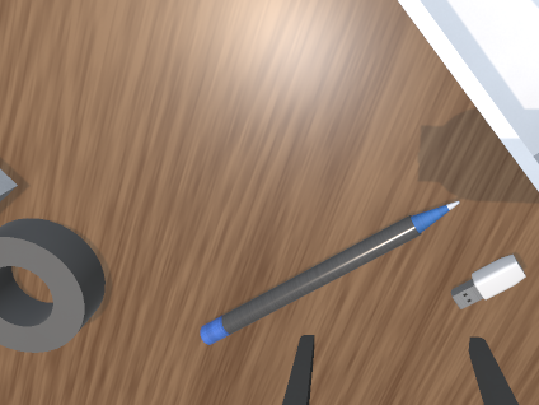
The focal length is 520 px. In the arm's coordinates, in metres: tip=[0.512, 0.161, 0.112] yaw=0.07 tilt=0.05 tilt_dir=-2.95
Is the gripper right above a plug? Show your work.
Plug: pixel (488, 282)
Where the gripper would land: (386, 158)
Error right in the image ~ 0.047 m
Error up in the image ~ -0.052 m
Image right, in the arm's axes = (cos(yaw), sin(yaw)) = (cos(0.07), sin(0.07)) = (0.998, 0.070)
Image up, in the arm's axes = (-sin(yaw), cos(yaw)) = (-0.070, 0.998)
Move = error right * image right + error up * image up = 0.047 * (0.998, 0.070) + (-0.052) * (-0.070, 0.998) = (0.051, -0.049) m
Target = tip + move = (0.512, 0.161) + (0.051, -0.049) = (0.563, 0.112) m
Distance to move = sqrt(0.051**2 + (-0.049)**2) = 0.071 m
Lined up (within 0.02 m)? 0.071 >= 0.02, so no
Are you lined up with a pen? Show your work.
Pen: pixel (322, 274)
Where the gripper would land: (386, 158)
Error right in the image ~ -0.027 m
Error up in the image ~ -0.053 m
Image right, in the arm's axes = (cos(yaw), sin(yaw)) = (cos(0.07), sin(0.07)) = (0.998, 0.070)
Image up, in the arm's axes = (-sin(yaw), cos(yaw)) = (-0.070, 0.998)
Move = error right * image right + error up * image up = -0.027 * (0.998, 0.070) + (-0.053) * (-0.070, 0.998) = (-0.023, -0.055) m
Target = tip + move = (0.512, 0.161) + (-0.023, -0.055) = (0.489, 0.106) m
Distance to move = sqrt((-0.023)**2 + (-0.055)**2) = 0.060 m
Lined up (within 0.02 m)? 0.060 >= 0.02, so no
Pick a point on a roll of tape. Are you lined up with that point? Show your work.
Roll of tape: pixel (14, 307)
Where the gripper would land: (386, 158)
Error right in the image ~ -0.176 m
Error up in the image ~ -0.078 m
Image right, in the arm's axes = (cos(yaw), sin(yaw)) = (cos(0.07), sin(0.07)) = (0.998, 0.070)
Image up, in the arm's axes = (-sin(yaw), cos(yaw)) = (-0.070, 0.998)
Move = error right * image right + error up * image up = -0.176 * (0.998, 0.070) + (-0.078) * (-0.070, 0.998) = (-0.170, -0.090) m
Target = tip + move = (0.512, 0.161) + (-0.170, -0.090) = (0.342, 0.071) m
Distance to move = sqrt((-0.170)**2 + (-0.090)**2) = 0.192 m
Lined up (within 0.02 m)? 0.192 >= 0.02, so no
